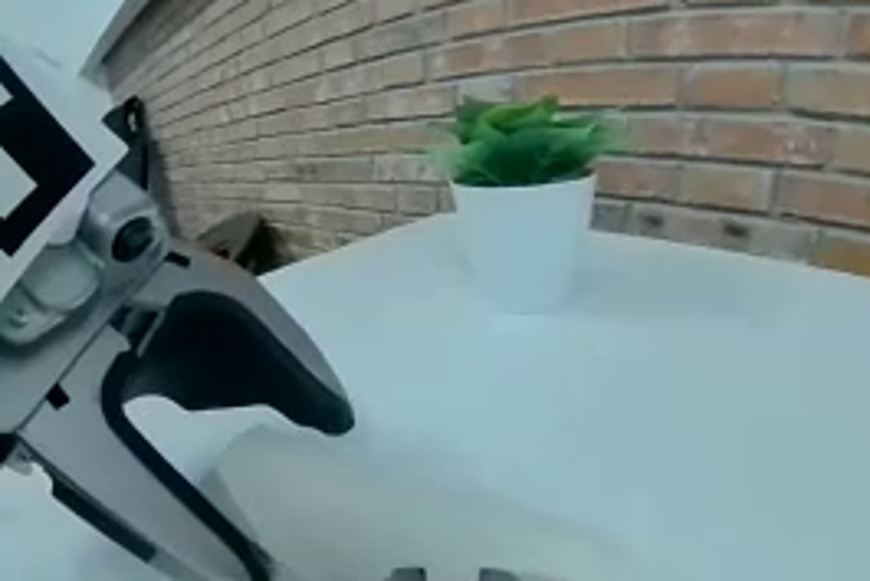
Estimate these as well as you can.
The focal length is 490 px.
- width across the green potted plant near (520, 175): 9 centimetres
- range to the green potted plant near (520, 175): 33 centimetres
